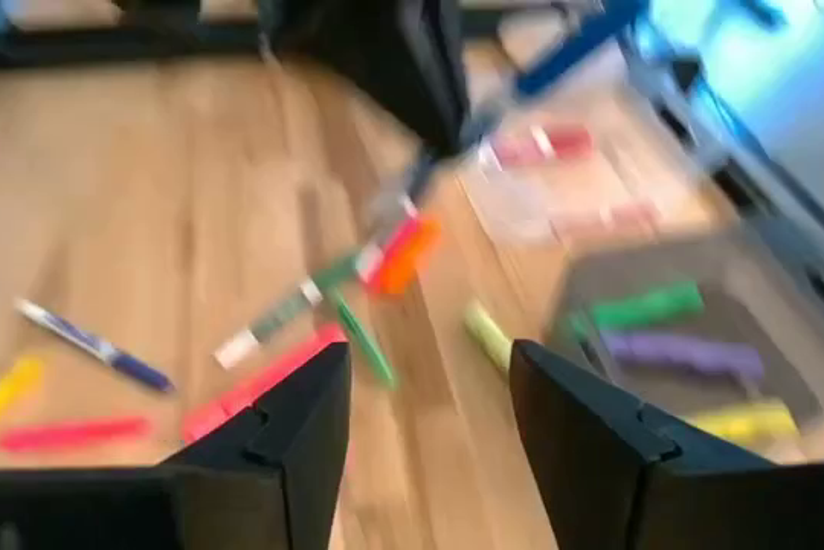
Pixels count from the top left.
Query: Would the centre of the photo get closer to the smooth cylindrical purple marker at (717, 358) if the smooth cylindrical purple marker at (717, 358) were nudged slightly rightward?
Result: no
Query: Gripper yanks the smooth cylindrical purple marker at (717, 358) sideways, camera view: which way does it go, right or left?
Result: left
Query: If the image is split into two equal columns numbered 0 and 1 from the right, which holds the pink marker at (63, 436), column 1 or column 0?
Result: column 1
